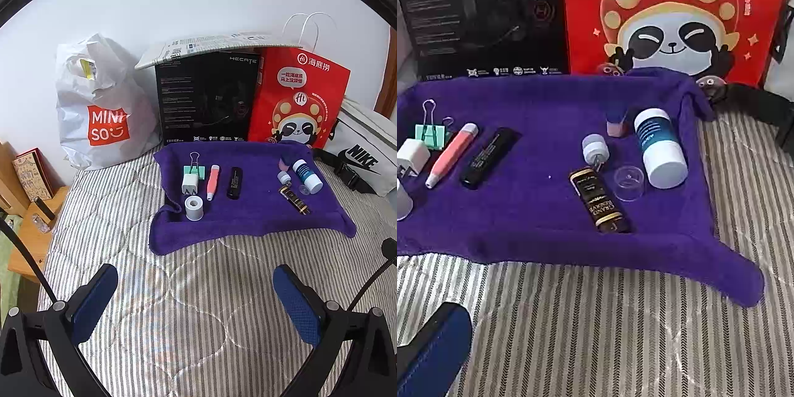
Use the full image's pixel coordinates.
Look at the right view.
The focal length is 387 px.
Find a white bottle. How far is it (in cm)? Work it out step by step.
Pixel: (660, 146)
Edge pixels: (642, 154), (678, 142)
Size in the image = √((678 - 642)² + (154 - 142)²) = 38 px
Physical size ≈ 3.4 cm
Depth = focal length × physical size / size in the image = 387 × 3.4 / 38 = 34.6 cm
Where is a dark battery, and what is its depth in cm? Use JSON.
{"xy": [601, 203], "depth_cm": 32.4}
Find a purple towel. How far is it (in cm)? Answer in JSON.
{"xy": [528, 208], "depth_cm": 33.0}
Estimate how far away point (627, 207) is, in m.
0.334
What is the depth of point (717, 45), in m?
0.394
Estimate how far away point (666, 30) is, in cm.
38.0
